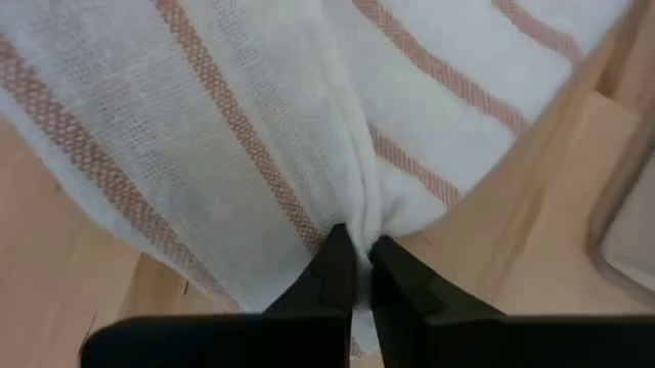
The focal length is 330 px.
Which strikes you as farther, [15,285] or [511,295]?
[511,295]

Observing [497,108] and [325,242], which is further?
[497,108]

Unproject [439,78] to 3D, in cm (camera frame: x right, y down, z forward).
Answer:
(3.8, -3.7, 11.4)

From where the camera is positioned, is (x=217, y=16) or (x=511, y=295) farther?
(x=511, y=295)

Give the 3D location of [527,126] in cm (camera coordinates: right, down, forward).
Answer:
(7.3, -2.2, 12.1)

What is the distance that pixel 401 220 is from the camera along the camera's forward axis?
116 millimetres

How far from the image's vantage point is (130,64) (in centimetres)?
9.2

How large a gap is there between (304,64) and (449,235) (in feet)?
0.260

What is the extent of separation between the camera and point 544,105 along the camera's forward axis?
0.122 m

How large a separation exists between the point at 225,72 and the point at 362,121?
45 mm

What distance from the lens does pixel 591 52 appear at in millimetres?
123

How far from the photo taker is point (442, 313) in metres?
0.057

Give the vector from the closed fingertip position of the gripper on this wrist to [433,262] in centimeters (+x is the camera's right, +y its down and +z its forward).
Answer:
(2.8, 1.0, 1.3)

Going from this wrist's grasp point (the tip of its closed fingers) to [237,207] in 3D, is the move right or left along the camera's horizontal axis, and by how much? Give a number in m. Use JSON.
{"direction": "left", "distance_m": 0.040}

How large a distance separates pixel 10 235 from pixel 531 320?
0.137 metres

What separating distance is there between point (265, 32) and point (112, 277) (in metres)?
0.092

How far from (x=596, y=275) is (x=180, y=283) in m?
0.160

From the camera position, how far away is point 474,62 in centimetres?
11.5

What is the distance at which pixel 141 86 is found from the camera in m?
0.093

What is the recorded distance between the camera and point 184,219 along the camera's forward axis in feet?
0.335

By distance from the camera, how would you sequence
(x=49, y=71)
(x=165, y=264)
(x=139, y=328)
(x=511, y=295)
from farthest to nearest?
1. (x=511, y=295)
2. (x=165, y=264)
3. (x=49, y=71)
4. (x=139, y=328)

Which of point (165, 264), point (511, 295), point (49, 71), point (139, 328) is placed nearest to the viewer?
point (139, 328)

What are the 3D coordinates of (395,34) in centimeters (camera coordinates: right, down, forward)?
(2.2, -5.1, 11.0)

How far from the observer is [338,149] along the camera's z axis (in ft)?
0.351

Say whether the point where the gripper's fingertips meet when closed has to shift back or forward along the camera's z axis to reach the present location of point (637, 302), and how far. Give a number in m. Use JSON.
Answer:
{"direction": "forward", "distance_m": 0.028}

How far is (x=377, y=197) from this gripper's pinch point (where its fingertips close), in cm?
1.5

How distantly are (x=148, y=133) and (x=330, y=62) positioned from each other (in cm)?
5.9
